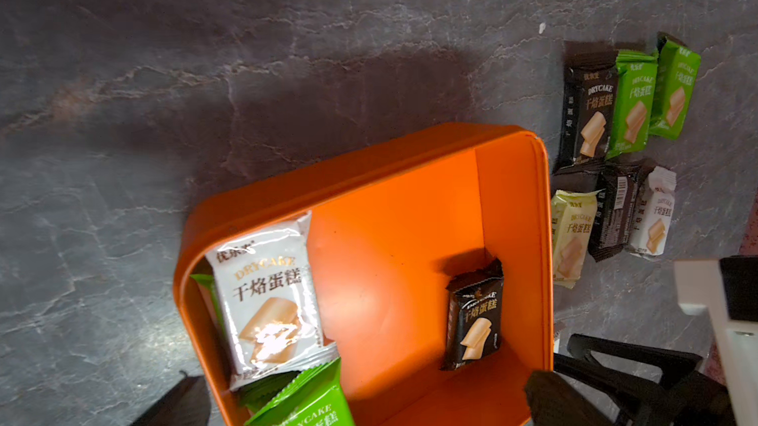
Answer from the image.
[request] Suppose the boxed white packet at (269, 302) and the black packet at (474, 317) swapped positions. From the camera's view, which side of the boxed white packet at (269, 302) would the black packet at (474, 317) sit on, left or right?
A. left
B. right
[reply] A
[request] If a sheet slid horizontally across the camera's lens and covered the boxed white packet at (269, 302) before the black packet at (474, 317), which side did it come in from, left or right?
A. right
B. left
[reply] B
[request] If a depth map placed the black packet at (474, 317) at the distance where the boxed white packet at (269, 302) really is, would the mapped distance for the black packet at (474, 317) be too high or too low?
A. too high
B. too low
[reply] B
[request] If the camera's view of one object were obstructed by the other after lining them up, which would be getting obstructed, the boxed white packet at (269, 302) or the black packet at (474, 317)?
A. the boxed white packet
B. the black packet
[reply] B
